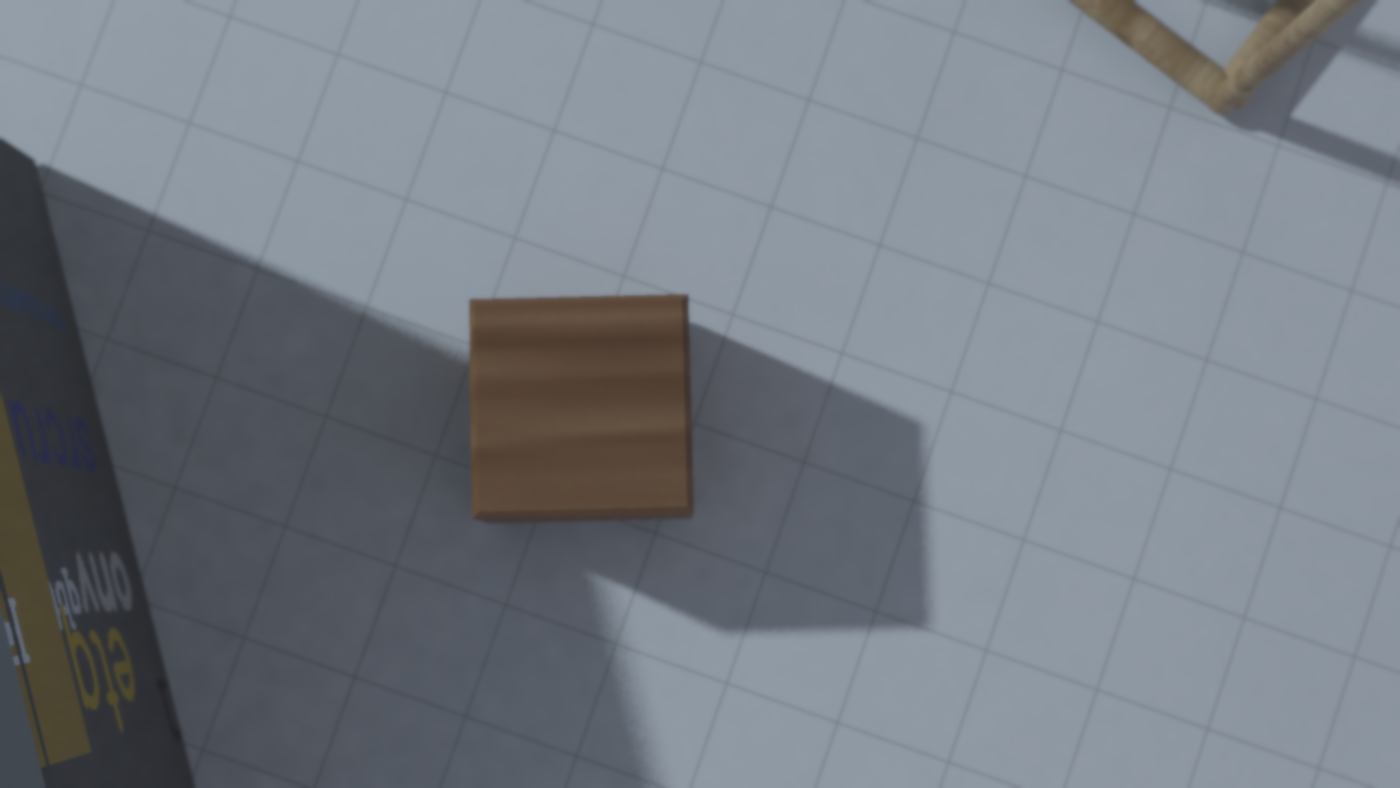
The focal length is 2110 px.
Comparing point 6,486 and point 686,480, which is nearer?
point 6,486

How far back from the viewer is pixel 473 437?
27.2 cm

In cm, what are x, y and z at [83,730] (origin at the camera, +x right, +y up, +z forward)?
(-7.3, -4.0, 24.9)

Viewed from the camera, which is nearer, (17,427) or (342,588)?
(17,427)

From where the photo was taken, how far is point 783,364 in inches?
11.86

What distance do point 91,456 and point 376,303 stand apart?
0.147ft

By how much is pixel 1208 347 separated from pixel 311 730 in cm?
13.8

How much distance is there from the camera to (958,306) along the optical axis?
11.90 inches

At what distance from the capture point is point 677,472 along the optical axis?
0.271 m

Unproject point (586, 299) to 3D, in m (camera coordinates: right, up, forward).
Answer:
(-0.015, 0.012, 0.273)

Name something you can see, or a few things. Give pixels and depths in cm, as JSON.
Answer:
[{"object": "cube", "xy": [581, 408], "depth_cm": 27.2}]

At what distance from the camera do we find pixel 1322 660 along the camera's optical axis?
11.76 inches

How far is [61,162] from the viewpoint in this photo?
302 mm

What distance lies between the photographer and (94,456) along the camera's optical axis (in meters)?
0.289

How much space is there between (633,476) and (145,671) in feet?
0.238

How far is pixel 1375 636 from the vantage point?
0.299 m

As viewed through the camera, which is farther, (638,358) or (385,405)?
(385,405)

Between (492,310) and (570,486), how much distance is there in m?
0.025
